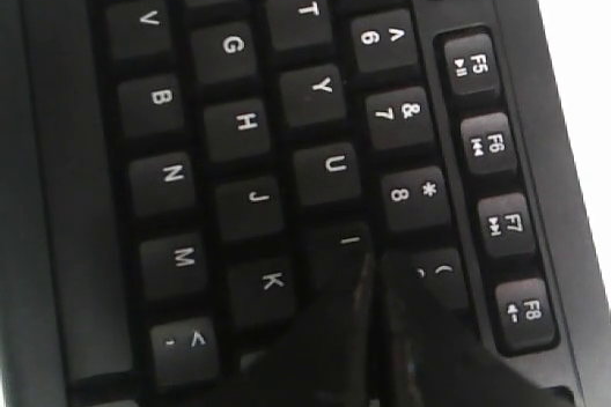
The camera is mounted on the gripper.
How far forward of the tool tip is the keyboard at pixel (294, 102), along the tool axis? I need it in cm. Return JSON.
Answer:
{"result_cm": 2.9}
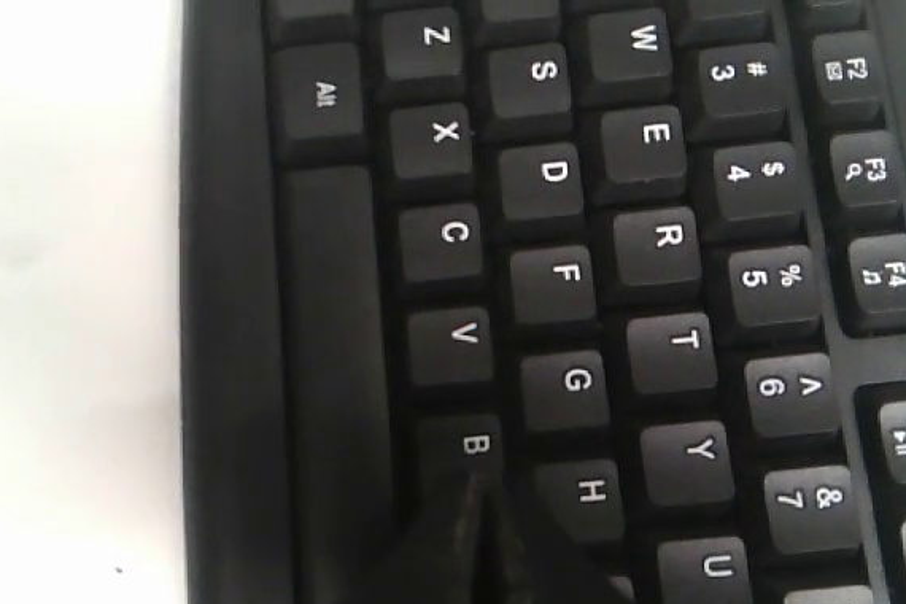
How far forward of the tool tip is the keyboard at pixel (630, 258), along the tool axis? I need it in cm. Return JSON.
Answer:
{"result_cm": 3.3}
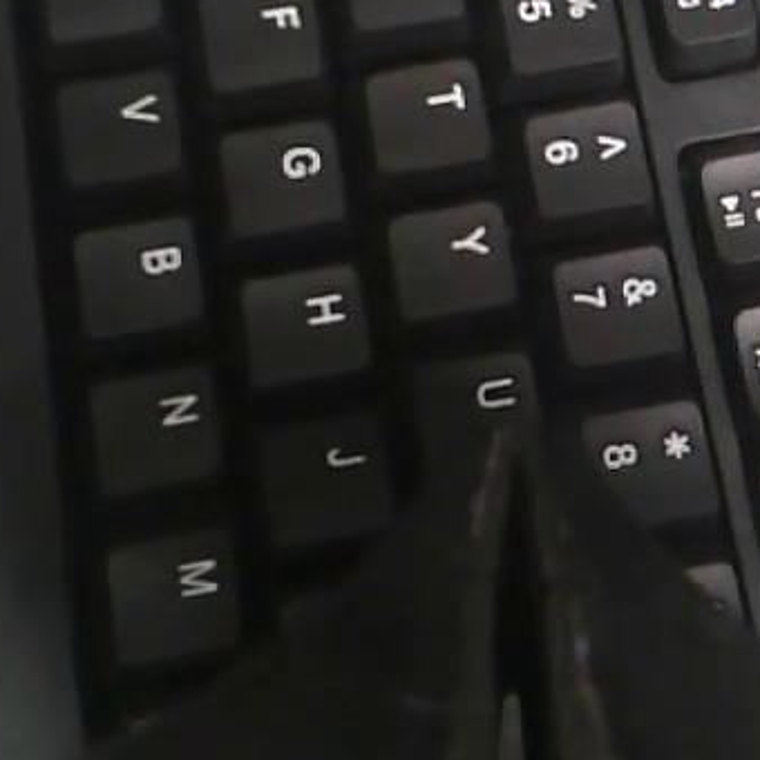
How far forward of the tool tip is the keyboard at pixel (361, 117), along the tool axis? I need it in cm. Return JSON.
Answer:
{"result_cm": 3.5}
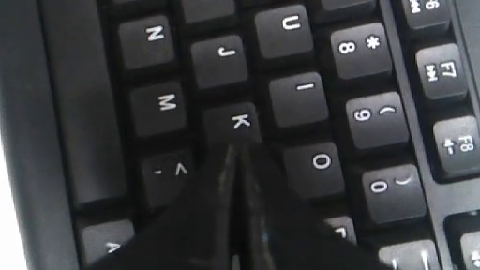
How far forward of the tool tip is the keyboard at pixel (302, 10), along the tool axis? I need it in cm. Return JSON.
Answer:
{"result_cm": 2.2}
